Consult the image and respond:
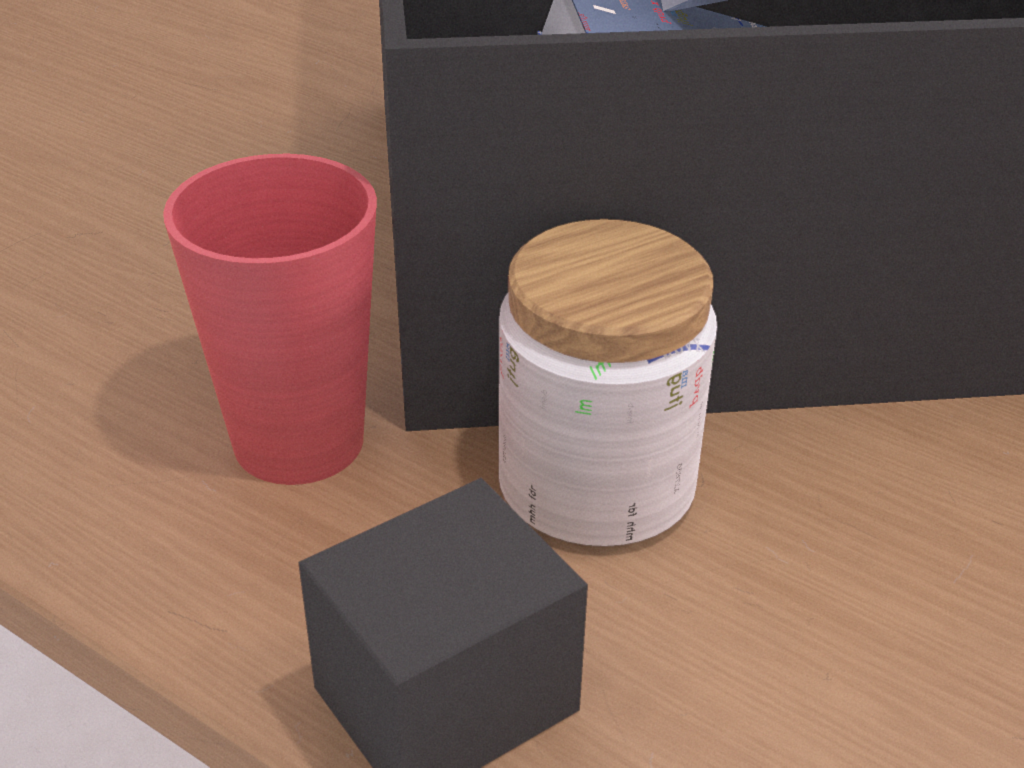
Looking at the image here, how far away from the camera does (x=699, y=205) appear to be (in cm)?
50.4

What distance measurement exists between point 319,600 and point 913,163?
0.273m

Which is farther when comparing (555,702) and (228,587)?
(228,587)

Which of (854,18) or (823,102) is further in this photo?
(854,18)

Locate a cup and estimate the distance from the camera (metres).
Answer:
[281,307], 0.468 metres

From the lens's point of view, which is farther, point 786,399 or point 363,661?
point 786,399

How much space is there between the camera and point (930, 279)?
21.17 inches

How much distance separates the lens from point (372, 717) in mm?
408

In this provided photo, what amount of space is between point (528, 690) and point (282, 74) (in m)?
0.513

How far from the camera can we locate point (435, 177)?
485 mm

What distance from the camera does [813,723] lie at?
444mm

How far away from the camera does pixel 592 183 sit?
494mm

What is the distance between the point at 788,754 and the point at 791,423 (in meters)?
0.169

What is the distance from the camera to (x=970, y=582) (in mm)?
495

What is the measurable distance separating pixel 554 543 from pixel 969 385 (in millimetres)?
202

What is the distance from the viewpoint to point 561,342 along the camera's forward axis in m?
0.450

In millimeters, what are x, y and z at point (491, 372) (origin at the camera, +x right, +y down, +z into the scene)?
(-8, -5, 544)

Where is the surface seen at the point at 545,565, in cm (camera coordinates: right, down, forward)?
(1.0, 5.6, 41.4)
